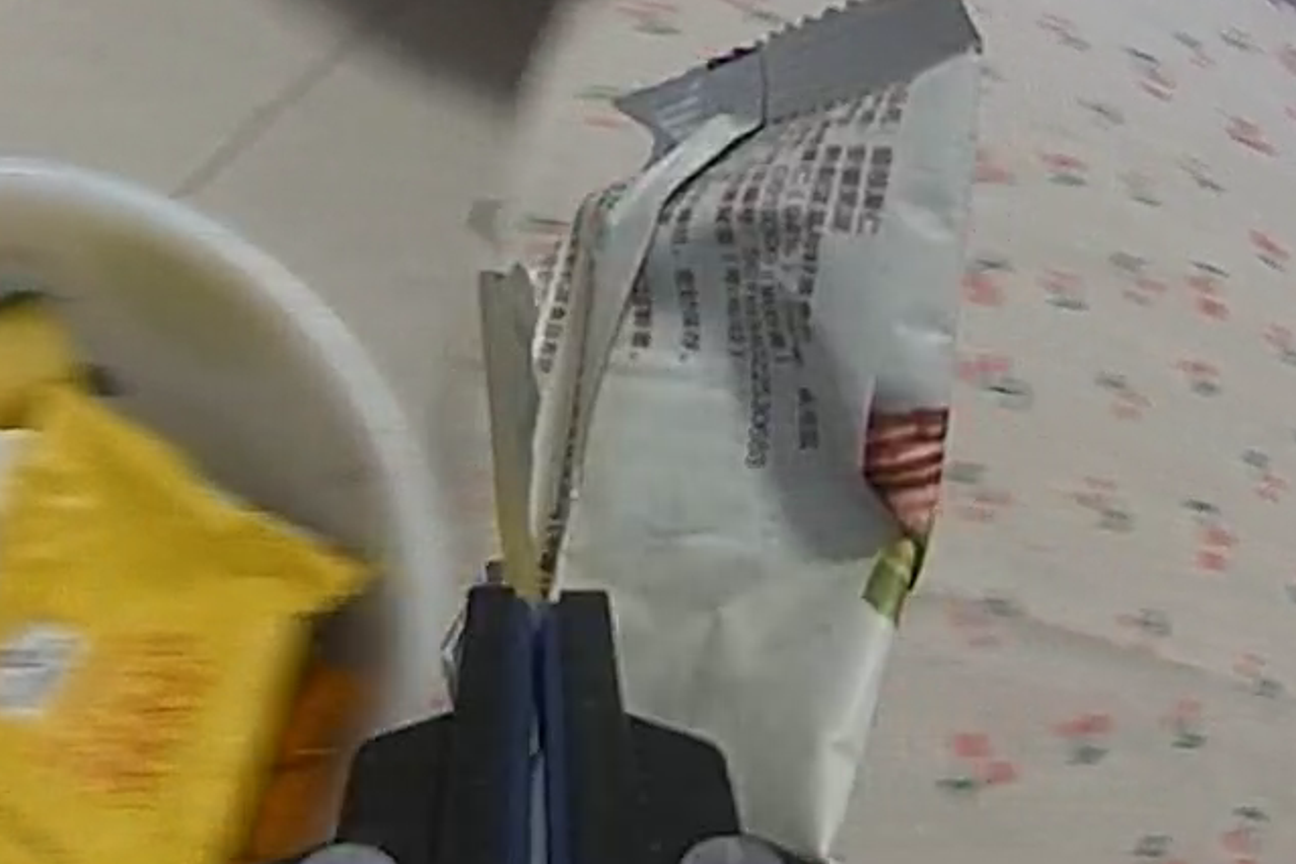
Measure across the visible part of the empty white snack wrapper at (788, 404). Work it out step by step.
True size ≈ 4.5 cm
Opposite edges: (532, 380), (948, 420)
Size in pixels = √((948 - 532)² + (420 - 380)²) = 418 px
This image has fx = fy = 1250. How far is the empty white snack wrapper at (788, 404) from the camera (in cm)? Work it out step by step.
Distance = focal length · true size / size in pixels = 1250 · 4.5 / 418 = 13.5 cm
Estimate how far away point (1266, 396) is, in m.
0.31
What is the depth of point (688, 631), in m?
0.13
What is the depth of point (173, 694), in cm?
22.0
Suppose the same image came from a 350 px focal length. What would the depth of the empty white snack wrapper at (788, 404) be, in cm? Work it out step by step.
Distance = focal length · true size / size in pixels = 350 · 4.5 / 418 = 3.8 cm
